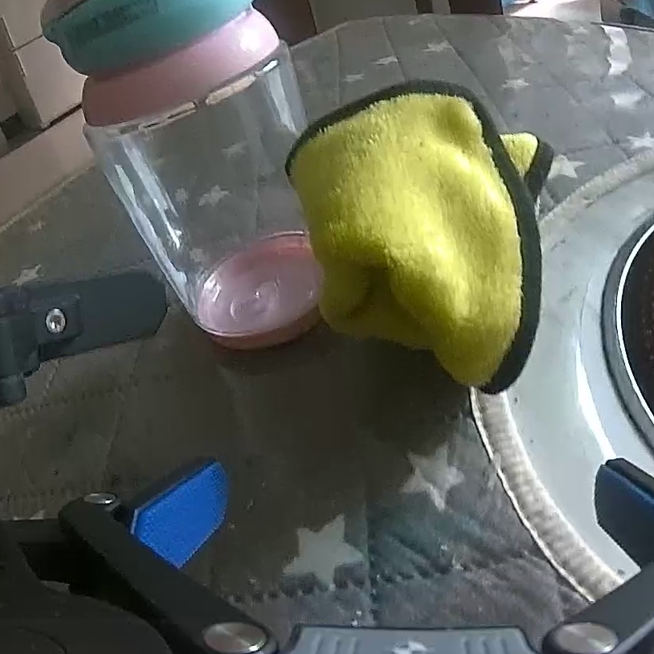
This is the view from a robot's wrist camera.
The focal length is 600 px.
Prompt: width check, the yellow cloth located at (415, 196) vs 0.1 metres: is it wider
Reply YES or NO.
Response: NO.

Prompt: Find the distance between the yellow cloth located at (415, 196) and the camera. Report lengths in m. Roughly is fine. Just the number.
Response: 0.15

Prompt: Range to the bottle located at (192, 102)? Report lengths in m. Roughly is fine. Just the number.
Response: 0.16

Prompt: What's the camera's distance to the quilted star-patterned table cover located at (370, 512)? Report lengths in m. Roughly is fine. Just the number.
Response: 0.17

